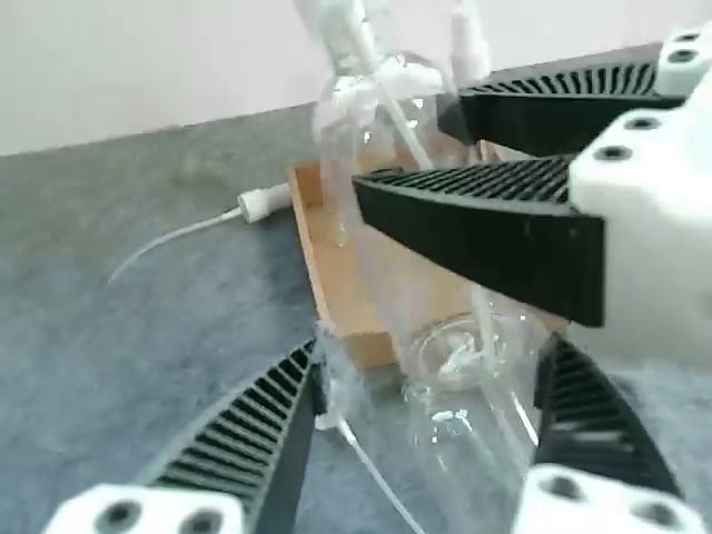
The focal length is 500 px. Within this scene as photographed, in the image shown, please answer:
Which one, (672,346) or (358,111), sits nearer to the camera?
(672,346)

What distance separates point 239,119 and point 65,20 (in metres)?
0.149

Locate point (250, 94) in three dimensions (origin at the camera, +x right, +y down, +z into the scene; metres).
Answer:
(-0.095, -0.158, 0.463)

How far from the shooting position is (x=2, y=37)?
0.378 metres

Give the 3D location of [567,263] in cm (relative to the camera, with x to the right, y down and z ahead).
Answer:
(3.2, 0.0, 7.7)

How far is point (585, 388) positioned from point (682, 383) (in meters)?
0.229

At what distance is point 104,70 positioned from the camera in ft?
1.367

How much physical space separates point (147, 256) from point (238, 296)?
0.263ft

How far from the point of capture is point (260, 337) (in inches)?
12.13

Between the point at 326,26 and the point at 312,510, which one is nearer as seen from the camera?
the point at 326,26

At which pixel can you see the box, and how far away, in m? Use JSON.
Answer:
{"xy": [335, 279], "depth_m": 0.332}

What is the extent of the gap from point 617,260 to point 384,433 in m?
0.215

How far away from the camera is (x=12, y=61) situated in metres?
0.392

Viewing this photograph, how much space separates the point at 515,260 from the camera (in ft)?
0.274

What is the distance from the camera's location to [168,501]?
7.4 cm

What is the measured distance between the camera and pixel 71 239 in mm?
371

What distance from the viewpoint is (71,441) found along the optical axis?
10.69 inches

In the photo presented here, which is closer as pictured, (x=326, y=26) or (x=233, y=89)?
(x=326, y=26)
